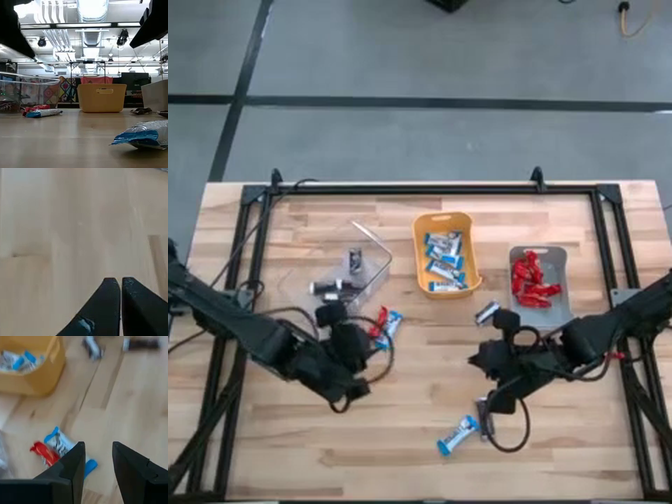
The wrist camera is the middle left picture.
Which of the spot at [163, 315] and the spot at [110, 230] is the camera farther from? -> the spot at [110, 230]
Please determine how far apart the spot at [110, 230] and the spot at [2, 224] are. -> 96 millimeters
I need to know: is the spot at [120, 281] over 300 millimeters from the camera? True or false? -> false
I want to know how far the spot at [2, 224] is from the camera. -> 260 millimeters
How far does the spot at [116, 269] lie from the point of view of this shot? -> 251 millimeters
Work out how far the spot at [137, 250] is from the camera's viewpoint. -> 260 millimeters
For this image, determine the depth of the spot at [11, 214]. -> 264 millimeters
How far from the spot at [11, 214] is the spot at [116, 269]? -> 105 millimeters
